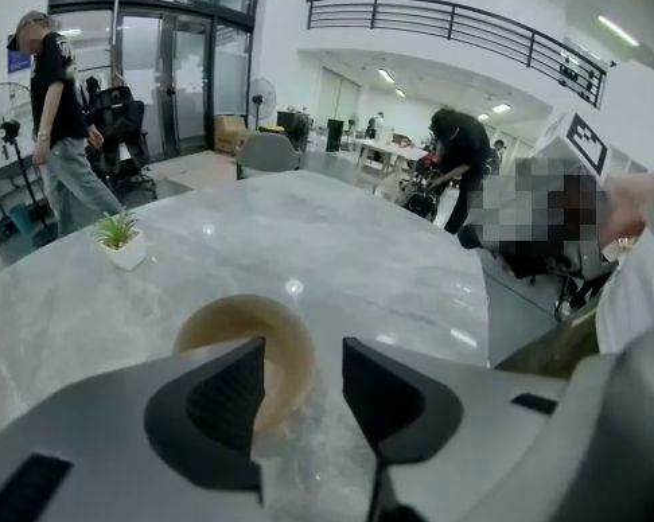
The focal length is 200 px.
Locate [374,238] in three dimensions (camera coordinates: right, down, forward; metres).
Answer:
(0.101, -0.046, 0.425)

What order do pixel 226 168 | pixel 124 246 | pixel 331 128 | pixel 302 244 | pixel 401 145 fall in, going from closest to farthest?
pixel 124 246, pixel 302 244, pixel 401 145, pixel 226 168, pixel 331 128

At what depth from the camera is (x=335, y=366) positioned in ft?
0.696

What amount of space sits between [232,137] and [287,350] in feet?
12.488

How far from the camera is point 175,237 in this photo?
29.5cm

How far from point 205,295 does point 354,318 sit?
198mm

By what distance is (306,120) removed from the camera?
3.779 m

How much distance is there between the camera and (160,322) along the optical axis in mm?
190

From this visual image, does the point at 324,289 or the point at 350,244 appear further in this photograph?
the point at 350,244

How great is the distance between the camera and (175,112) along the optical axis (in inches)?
88.16

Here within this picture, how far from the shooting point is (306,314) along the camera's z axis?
0.255 meters

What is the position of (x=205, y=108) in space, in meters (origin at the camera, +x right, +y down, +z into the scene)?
(-2.130, -2.727, 2.647)

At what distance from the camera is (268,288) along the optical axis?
27.0 cm

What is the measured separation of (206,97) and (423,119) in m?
5.201

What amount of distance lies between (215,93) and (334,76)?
365.1cm

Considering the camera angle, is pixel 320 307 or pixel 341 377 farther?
pixel 320 307

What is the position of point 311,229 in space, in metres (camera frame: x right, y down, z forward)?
(-0.030, -0.063, 0.402)

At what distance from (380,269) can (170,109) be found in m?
3.935

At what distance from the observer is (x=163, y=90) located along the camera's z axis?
187.6 centimetres

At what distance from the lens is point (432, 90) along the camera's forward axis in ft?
13.035

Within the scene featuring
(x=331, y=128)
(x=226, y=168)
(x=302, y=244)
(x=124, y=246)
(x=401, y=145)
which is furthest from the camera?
(x=331, y=128)

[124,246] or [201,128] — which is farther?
[201,128]

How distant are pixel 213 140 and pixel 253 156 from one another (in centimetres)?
291.6
